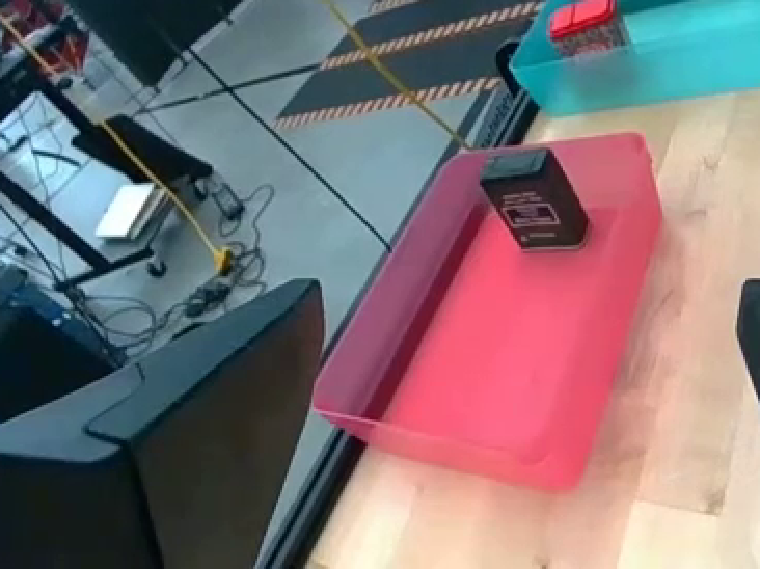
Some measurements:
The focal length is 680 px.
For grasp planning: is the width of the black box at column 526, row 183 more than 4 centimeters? Yes
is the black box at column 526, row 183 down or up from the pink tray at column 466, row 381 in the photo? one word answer Up
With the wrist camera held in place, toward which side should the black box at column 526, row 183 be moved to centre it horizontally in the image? Left
